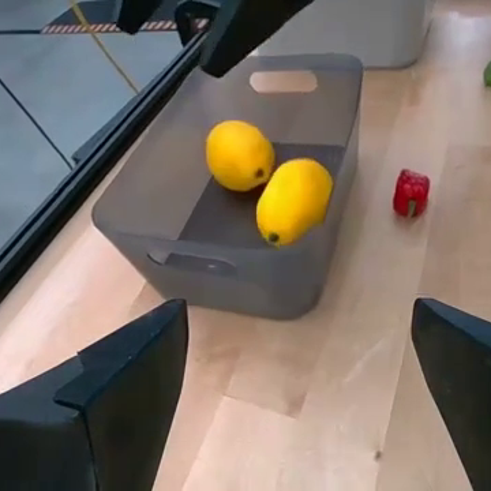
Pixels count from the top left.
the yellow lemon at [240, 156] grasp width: 5.3 cm
